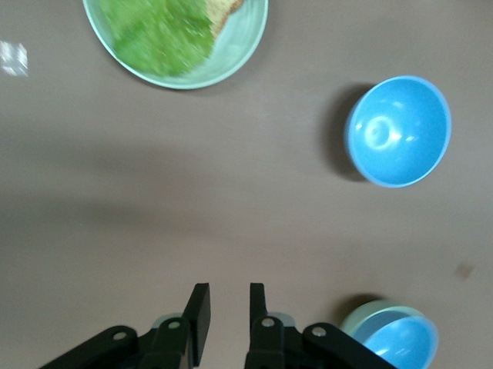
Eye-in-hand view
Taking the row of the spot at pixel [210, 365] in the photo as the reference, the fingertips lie above it.
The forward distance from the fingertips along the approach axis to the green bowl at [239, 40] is 21 cm.
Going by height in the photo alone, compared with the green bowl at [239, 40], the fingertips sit lower.
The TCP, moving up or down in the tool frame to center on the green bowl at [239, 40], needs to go 22 cm up.
